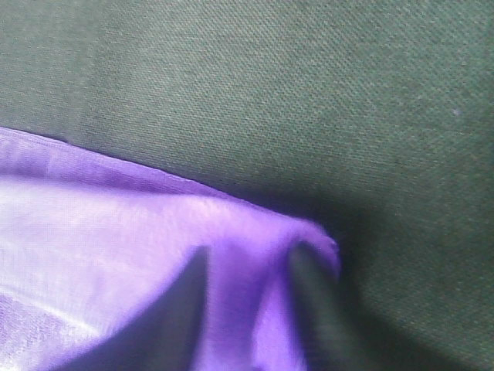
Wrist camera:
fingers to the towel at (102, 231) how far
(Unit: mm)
Around 68mm
